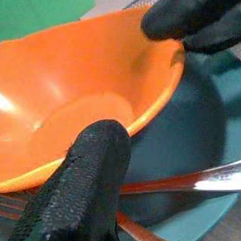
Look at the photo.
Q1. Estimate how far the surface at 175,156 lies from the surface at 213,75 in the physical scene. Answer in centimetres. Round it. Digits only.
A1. 6

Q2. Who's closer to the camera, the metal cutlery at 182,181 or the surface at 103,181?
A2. surface at 103,181

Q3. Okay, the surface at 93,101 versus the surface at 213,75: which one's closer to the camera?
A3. surface at 213,75

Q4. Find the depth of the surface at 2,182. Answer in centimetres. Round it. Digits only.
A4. 19

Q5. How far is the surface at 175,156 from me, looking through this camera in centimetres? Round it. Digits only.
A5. 23

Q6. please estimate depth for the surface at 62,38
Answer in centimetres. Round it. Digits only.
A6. 30

